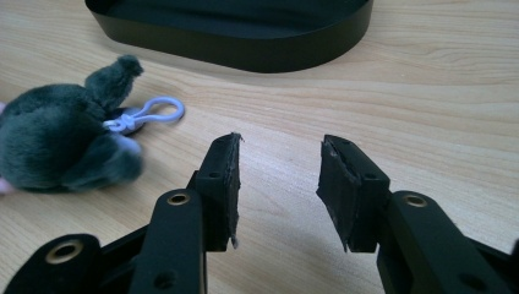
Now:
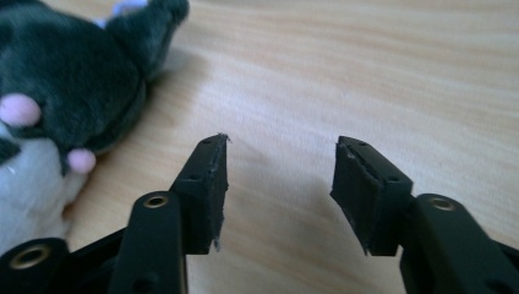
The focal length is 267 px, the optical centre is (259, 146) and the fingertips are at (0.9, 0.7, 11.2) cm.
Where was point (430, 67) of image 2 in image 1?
[440, 134]
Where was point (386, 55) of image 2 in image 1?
[397, 124]
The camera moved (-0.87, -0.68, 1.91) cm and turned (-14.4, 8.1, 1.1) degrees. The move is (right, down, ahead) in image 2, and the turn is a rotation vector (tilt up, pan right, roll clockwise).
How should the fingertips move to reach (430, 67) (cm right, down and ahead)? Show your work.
Same point in image 1: (440, 134)
Lens distortion: small
With the camera's turn undone = (440, 134) rotated by (14.4, -8.1, -1.1) degrees = (395, 65)
Shift in x = 395 − 430 = -35 px
Pixels from centre = 395 − 259 = 136 px
Depth = (focal length × move right − pixels from centre × move ahead) / shift = (267 × (-0.87) − 136 × 1.91) / (-35) = (-232.29 − 259.76) / (-35) = -492.05 / (-35) = 14.1 cm
Right of the camera = (x − centre x) × depth / focal length = (430 − 259) × 14.1 / 267 = 9.0 cm
Down from the camera = (y − centre y) × depth / focal length = (67 − 146) × 14.1 / 267 = -4.2 cm
Offset = (right, down, depth) − fingertips = (9.0, -4.2, 14.1) − (0.9, 0.7, 11.2) = (8.1, -4.9, 2.9) cm
Is that point where the fingertips would close? no
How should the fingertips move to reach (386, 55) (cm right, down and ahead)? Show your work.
Same point in image 1: (397, 124)
Lens distortion: small
With the camera's turn undone = (397, 124) rotated by (14.4, -8.1, -1.1) degrees = (357, 55)
Shift in x = 357 − 386 = -29 px
Pixels from centre = 357 − 259 = 98 px
Depth = (focal length × move right − pixels from centre × move ahead) / shift = (267 × (-0.87) − 98 × 1.91) / (-29) = (-232.29 − 187.18) / (-29) = -419.47 / (-29) = 14.5 cm
Right of the camera = (x − centre x) × depth / focal length = (386 − 259) × 14.5 / 267 = 6.9 cm
Down from the camera = (y − centre y) × depth / focal length = (55 − 146) × 14.5 / 267 = -4.9 cm
Offset = (right, down, depth) − fingertips = (6.9, -4.9, 14.5) − (0.9, 0.7, 11.2) = (6.0, -5.6, 3.3) cm
Is that point where the fingertips would close? no
